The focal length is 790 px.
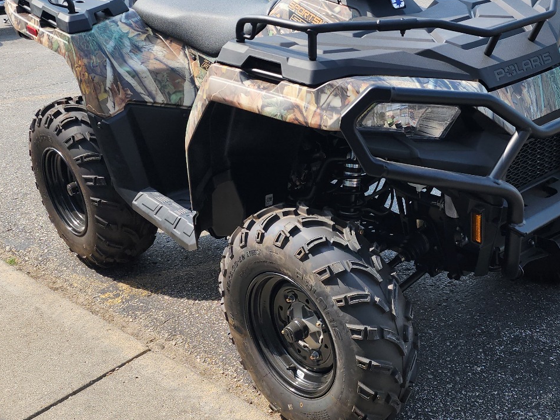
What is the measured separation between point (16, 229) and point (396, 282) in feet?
9.53

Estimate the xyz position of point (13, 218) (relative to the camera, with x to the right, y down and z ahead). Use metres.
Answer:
(-1.53, 0.05, 4.82)

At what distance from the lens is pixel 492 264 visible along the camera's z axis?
2642 mm

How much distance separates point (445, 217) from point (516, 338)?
34.6 inches

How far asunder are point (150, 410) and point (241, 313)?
21.4 inches

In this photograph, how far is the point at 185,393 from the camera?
3.07 meters

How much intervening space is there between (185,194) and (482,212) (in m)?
1.58

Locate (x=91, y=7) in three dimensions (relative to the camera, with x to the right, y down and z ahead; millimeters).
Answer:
(-791, -858, 3456)

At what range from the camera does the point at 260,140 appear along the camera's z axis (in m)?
3.03

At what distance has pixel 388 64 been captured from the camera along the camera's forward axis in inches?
92.1

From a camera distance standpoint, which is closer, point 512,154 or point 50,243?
point 512,154

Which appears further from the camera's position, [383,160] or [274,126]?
[274,126]

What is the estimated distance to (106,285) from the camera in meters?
3.97

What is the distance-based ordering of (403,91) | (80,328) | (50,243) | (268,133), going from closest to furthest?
(403,91) → (268,133) → (80,328) → (50,243)

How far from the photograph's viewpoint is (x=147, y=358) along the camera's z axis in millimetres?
3320

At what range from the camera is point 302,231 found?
2.47m

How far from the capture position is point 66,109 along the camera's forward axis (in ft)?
12.4

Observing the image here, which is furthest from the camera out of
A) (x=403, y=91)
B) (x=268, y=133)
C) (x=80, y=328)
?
(x=80, y=328)

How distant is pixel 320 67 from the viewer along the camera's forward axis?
2.31 metres

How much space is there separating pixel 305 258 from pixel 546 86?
947mm

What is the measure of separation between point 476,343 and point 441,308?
0.32m

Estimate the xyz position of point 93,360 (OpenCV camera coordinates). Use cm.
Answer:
(-75, 61, 334)

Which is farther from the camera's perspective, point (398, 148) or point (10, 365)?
point (10, 365)
